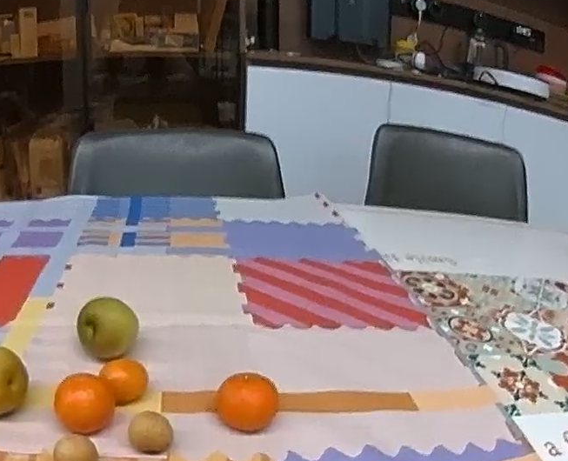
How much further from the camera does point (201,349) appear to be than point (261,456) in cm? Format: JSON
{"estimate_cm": 11.5}

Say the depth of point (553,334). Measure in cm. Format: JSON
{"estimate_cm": 55.9}

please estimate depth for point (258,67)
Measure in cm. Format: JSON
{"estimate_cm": 133.9}

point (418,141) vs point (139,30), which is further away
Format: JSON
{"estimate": "point (139,30)"}

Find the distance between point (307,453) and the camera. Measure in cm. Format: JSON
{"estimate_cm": 32.7}

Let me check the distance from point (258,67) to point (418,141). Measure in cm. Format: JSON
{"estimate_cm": 45.7}

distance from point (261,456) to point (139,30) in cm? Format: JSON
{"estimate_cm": 151.2}

